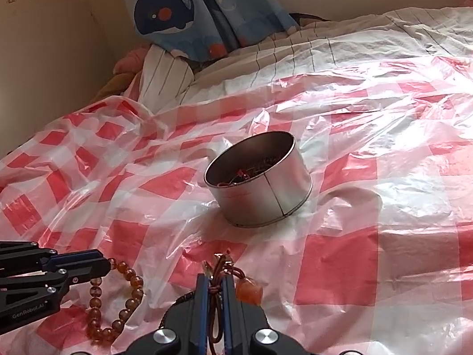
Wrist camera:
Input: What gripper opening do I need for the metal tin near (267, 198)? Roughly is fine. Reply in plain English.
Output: A gripper closing on the metal tin near (267, 198) needs an opening of about 0.09 m.
